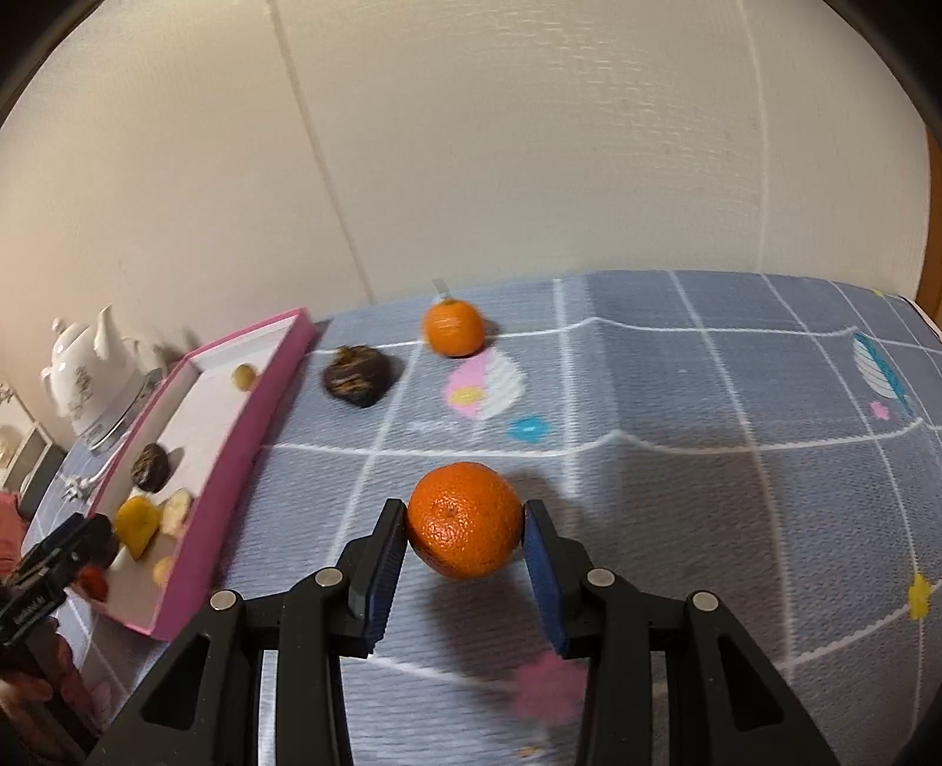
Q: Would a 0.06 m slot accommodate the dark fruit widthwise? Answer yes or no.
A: yes
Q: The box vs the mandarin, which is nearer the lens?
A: the mandarin
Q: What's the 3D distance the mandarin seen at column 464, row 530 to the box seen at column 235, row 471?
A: approx. 0.167 m
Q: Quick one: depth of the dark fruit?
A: approx. 0.215 m
